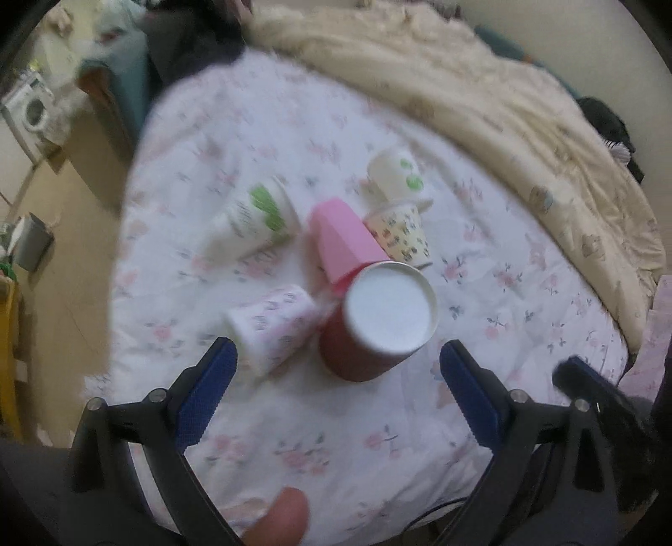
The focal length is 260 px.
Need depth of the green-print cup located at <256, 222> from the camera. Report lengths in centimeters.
24.4 centimeters
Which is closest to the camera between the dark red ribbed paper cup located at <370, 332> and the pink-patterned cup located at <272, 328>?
The dark red ribbed paper cup
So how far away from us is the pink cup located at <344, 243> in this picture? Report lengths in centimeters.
24.4 centimeters
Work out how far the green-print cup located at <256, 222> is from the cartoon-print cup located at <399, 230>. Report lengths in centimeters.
14.4 centimeters
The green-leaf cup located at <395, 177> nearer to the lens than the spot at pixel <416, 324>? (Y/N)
N
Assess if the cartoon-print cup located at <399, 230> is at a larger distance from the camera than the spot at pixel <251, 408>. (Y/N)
Y
